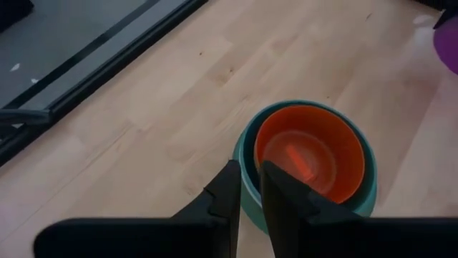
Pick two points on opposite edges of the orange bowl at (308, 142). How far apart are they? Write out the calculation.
Physical size ≈ 12.2 cm
Edges: (261, 126), (364, 170)
Size in the image = √((364 - 261)² + (170 - 126)²) = 112 px
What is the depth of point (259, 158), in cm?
26.5
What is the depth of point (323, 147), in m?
0.292
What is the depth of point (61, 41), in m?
1.461
